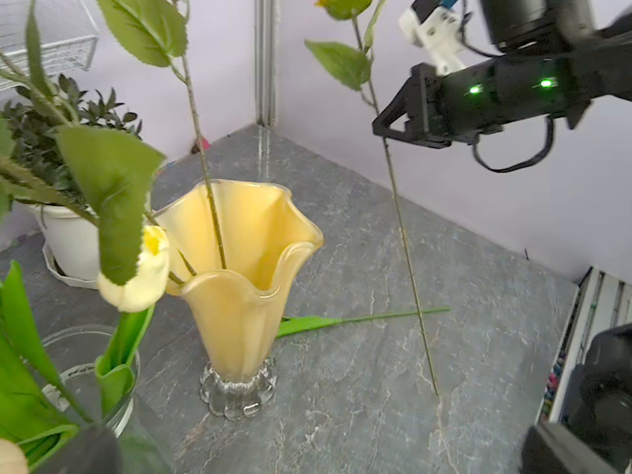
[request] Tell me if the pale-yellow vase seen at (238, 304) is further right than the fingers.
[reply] No.
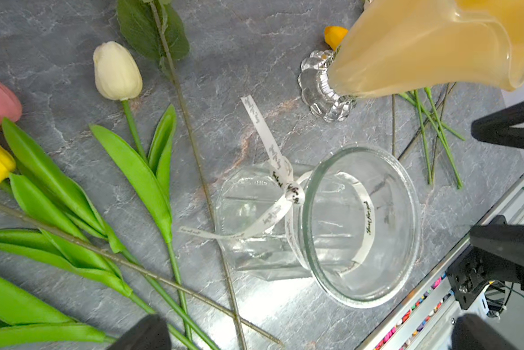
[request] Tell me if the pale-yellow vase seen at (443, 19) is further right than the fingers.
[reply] Yes.
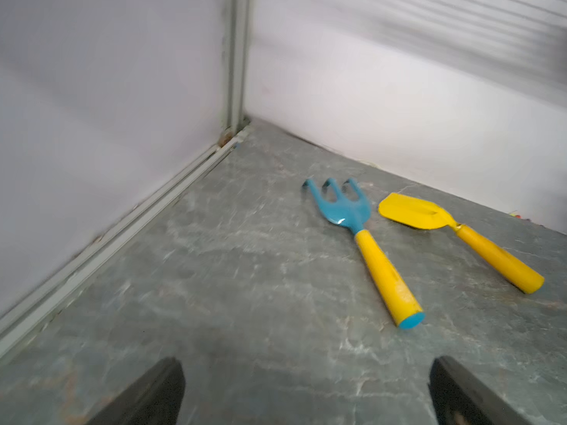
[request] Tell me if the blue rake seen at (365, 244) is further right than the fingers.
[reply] Yes.
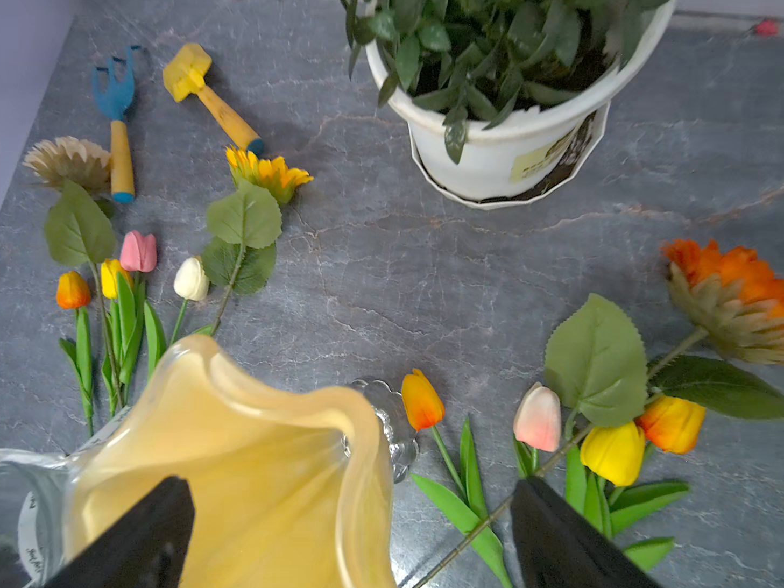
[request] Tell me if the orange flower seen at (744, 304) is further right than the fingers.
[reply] Yes.
